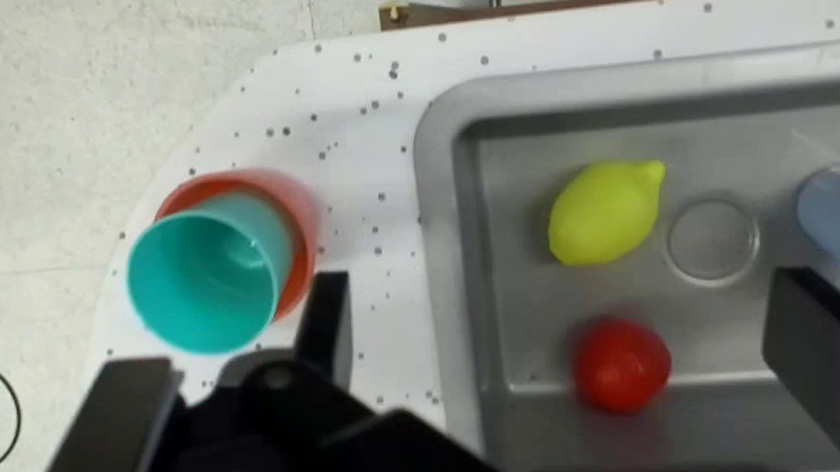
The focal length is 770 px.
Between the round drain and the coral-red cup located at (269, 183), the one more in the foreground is the coral-red cup.
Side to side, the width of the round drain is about 4.0 centimeters.
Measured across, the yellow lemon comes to 4.5 centimeters.
